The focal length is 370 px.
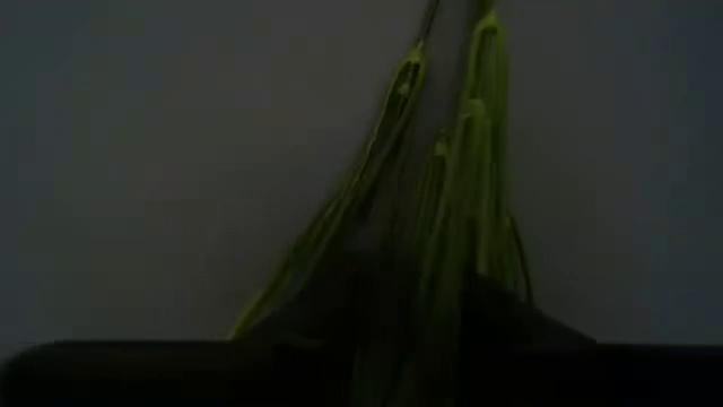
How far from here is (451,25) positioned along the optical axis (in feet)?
0.32

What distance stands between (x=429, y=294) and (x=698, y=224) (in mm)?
84

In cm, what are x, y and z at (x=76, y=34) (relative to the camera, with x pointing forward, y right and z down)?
(8.9, -7.1, -4.2)

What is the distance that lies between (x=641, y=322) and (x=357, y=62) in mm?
110

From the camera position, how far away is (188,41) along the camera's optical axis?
92 mm

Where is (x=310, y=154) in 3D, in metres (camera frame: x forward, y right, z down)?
(0.094, -0.014, -0.014)

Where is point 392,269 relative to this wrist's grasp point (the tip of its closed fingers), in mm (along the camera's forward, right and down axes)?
(-11, -2, -2)

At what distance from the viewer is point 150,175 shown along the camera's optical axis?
0.301 feet

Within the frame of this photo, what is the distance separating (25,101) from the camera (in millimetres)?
88

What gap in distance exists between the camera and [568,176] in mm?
100

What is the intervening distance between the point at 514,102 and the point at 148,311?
111 mm

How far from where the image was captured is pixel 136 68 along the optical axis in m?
0.09

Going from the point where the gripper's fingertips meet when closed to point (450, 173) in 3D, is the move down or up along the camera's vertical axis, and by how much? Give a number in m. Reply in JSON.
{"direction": "up", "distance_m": 0.028}

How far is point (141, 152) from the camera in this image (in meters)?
0.09

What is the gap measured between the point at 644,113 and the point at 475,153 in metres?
0.05

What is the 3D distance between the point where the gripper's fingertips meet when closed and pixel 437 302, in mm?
18

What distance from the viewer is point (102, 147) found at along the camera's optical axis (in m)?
0.09

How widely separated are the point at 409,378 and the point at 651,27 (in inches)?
4.68

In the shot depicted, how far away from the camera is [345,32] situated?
0.09 m

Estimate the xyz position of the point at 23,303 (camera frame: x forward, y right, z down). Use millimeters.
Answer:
(90, -84, 24)

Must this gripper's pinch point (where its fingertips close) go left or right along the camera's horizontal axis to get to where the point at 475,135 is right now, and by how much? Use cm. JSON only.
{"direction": "right", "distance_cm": 2.0}
